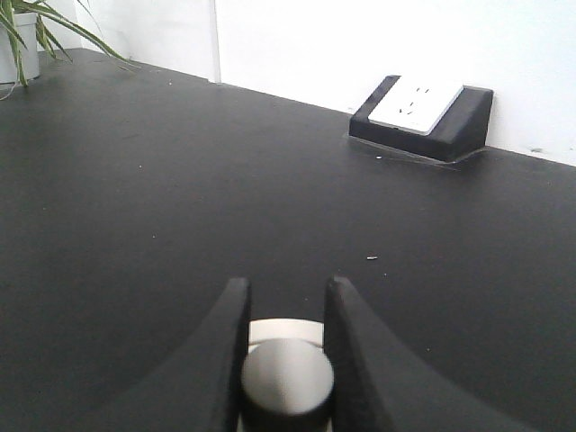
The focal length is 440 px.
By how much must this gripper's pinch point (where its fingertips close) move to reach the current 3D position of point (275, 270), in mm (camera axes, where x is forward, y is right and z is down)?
(199, -8, 20)

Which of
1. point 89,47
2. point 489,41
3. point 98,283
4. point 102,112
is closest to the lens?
point 98,283

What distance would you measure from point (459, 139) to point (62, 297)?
0.425 metres

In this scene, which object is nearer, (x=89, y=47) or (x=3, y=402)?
(x=3, y=402)

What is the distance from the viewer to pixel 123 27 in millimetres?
1163

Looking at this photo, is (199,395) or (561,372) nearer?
(199,395)

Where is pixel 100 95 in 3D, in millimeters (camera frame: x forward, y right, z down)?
(828, -344, -196)

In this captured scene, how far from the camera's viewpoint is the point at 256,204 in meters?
0.418

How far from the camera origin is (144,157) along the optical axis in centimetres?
53.5

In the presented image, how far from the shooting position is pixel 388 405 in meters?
0.078

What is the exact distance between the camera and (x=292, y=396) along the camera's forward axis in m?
0.090

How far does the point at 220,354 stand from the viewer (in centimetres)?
9.0

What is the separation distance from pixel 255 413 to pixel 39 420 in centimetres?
18.1

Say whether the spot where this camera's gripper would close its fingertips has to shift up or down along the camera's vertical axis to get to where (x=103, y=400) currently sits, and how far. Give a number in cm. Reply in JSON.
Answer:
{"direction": "down", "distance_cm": 7.1}

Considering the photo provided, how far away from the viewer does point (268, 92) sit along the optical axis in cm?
84.2

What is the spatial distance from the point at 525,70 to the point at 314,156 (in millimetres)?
253

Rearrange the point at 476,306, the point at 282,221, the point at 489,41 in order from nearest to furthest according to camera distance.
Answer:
the point at 476,306, the point at 282,221, the point at 489,41

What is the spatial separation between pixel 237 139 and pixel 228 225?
240 millimetres

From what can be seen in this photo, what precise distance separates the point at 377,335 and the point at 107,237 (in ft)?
1.043

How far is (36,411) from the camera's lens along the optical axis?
0.216m

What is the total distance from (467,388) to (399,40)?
0.491 m

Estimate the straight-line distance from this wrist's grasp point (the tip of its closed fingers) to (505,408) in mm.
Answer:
162

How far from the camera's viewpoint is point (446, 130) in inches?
20.14

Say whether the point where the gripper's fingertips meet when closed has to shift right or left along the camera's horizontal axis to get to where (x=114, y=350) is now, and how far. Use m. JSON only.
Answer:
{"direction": "left", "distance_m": 0.097}

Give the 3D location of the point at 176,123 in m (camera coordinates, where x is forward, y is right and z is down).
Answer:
(0.667, -0.164, -0.117)

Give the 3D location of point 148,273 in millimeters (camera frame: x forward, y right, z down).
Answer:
(320, -99, 52)

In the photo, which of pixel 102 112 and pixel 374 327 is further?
pixel 102 112
